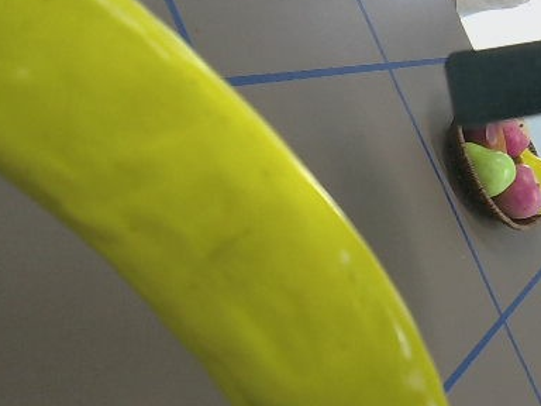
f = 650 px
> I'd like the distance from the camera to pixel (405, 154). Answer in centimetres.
87.6
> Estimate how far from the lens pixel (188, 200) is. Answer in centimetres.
11.6
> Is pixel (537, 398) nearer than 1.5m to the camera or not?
yes
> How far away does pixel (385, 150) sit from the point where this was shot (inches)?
33.1
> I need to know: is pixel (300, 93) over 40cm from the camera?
yes
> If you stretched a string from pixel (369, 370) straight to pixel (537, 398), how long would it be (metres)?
0.903
